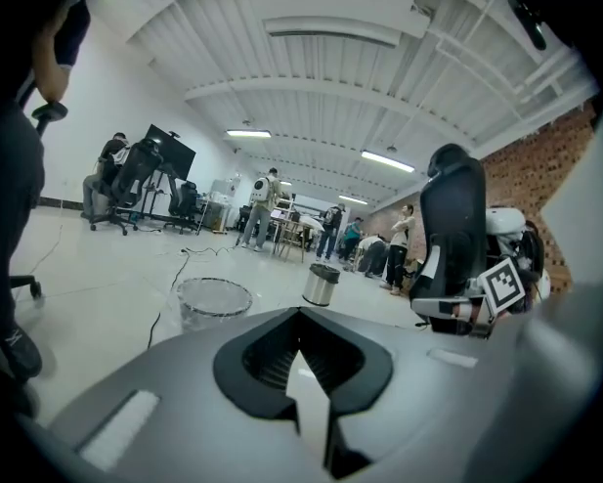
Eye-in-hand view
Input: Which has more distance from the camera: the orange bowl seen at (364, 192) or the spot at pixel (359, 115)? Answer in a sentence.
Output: I can't find the orange bowl in this picture.
Input: Find the depth of the spot at pixel (246, 133). (Unit: meters) Tell me briefly.
Output: Roughly 2.86 m from the viewpoint.
